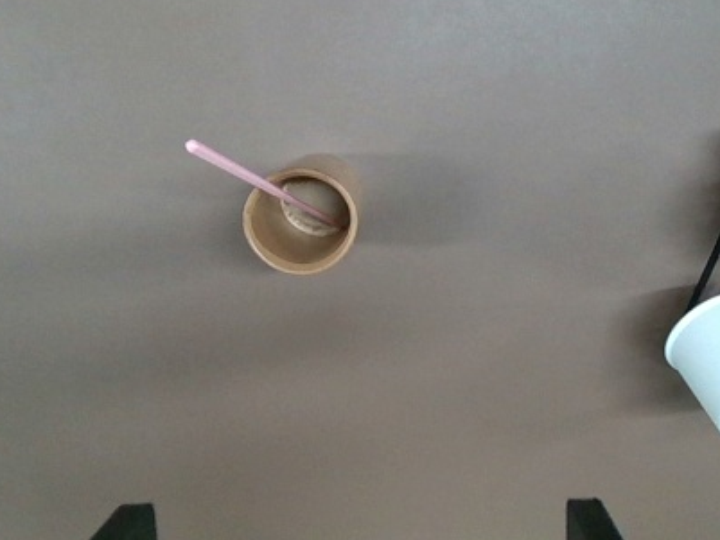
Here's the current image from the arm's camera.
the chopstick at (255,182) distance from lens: 48.2 centimeters
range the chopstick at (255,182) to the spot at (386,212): 17.5 centimeters
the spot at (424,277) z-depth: 64.2 centimeters
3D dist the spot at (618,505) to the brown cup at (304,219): 42.8 centimeters
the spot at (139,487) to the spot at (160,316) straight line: 18.4 centimeters
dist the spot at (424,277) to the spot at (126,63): 32.2 centimeters
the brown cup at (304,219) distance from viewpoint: 61.8 centimeters
